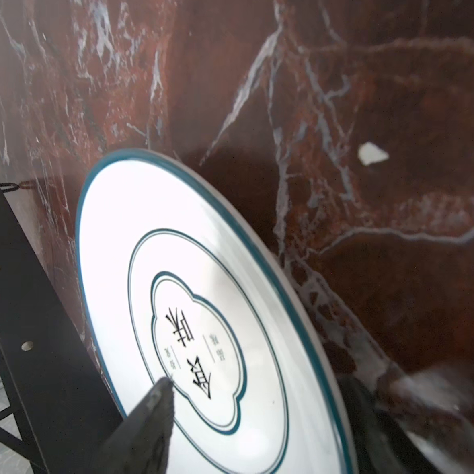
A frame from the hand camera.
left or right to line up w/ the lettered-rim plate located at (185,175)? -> left
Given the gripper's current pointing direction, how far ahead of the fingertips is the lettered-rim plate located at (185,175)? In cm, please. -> 2.6
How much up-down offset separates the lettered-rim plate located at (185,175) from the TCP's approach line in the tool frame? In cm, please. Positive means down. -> -6.4
